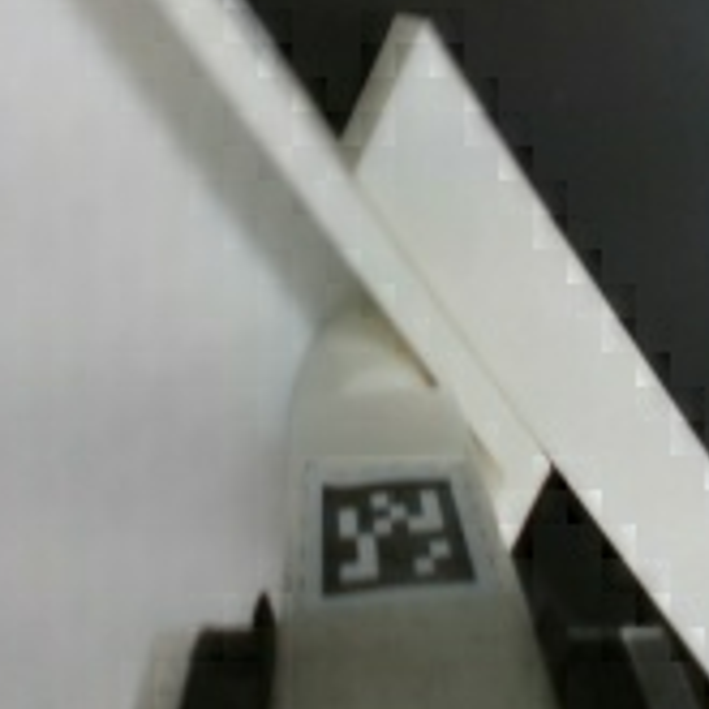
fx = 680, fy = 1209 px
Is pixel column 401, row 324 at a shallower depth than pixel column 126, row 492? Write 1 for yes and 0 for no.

1

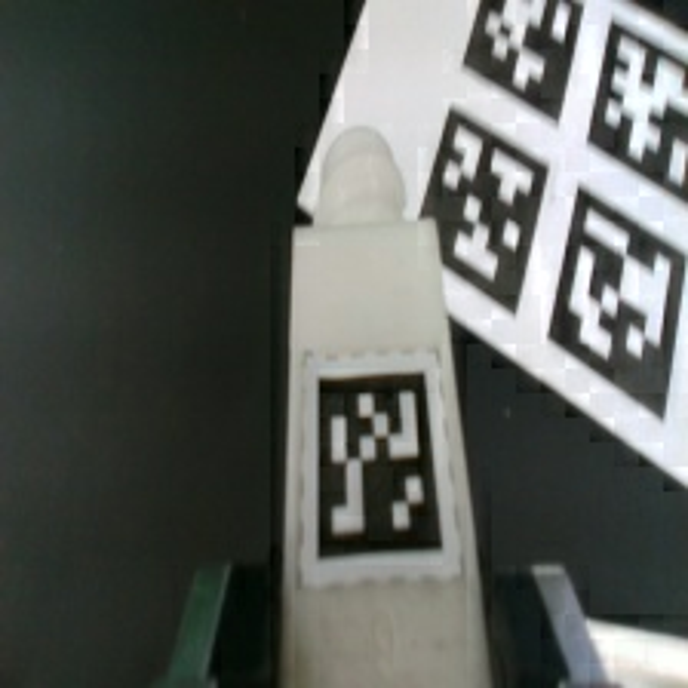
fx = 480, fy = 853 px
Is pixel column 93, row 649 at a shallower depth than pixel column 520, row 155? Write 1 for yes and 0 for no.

1

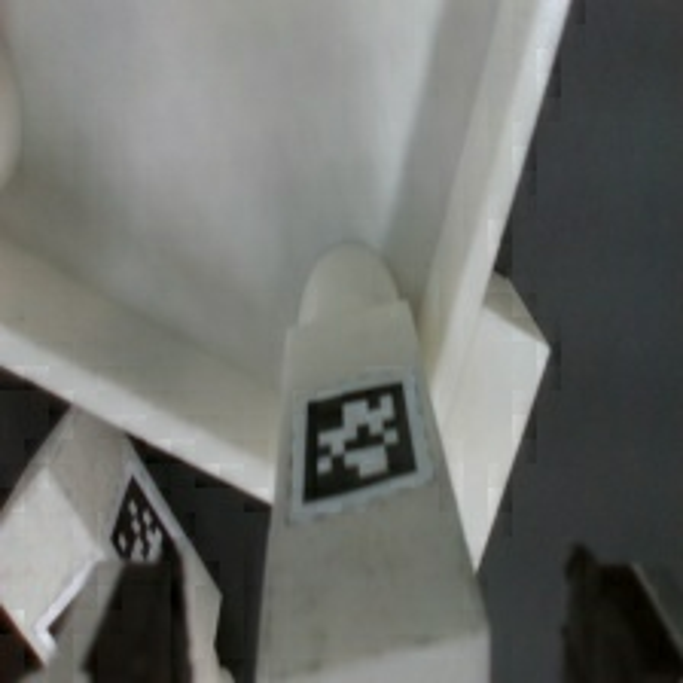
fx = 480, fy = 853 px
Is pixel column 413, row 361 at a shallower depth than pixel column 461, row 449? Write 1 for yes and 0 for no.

1

